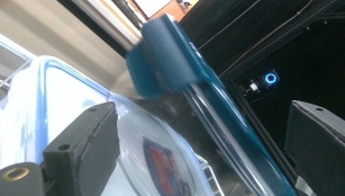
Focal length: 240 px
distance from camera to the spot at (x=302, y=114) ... 3.5 in
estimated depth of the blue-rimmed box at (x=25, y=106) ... 4.4 in
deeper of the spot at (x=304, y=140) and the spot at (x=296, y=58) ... the spot at (x=296, y=58)
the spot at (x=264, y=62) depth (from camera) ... 51.5 in
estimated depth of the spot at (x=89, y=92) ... 6.2 in
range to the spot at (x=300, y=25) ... 47.1 in
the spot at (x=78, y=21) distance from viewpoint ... 50.4 in
